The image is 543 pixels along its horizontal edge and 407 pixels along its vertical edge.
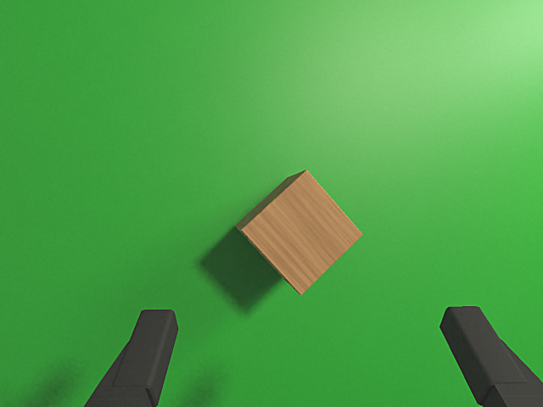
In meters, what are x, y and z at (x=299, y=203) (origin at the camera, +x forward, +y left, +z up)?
(0.190, -0.016, 0.000)

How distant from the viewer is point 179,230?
0.226 metres

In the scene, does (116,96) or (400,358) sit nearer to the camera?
(116,96)

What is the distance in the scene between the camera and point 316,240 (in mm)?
191

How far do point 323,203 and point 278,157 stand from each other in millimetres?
61

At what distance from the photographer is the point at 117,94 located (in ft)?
0.725

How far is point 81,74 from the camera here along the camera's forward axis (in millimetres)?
217

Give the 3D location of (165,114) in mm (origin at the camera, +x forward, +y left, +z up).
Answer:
(226, 69, 58)

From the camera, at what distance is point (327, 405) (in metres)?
0.242

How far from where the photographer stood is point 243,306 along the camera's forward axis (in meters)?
0.233

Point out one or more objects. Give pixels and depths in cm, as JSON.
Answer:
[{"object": "block", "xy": [299, 231], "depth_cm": 19.0}]

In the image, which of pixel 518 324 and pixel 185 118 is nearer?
pixel 185 118

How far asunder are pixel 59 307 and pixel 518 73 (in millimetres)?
369

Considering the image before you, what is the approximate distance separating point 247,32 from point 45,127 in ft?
0.467

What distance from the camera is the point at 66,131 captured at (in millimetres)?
215

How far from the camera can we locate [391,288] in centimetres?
25.2

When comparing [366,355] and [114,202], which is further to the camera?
[366,355]

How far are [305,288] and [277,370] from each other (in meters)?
0.083
